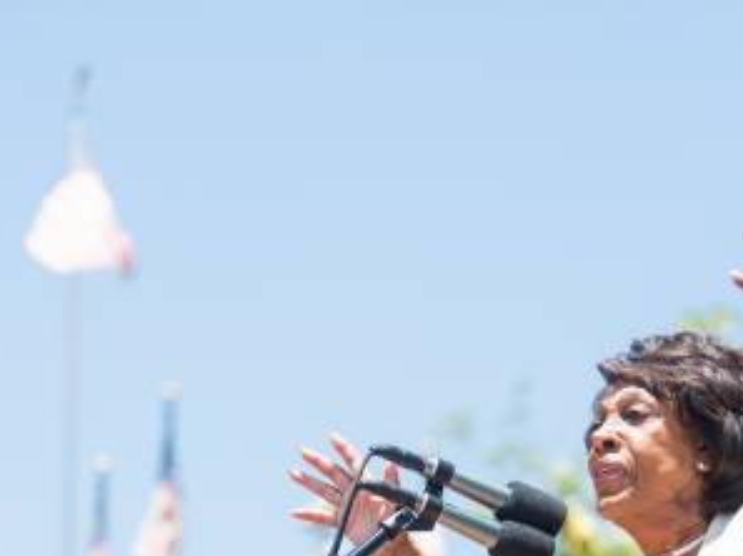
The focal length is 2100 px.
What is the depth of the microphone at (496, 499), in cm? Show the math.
Edges: (373, 454), (567, 510)
Real span across the view: about 33.3 cm
Apparent span = sqrt((567 - 373)^2 + (510 - 454)^2) = 202 px
Depth = focal length * real span / apparent span = 2100 * 33.3 / 202 = 346.2 cm
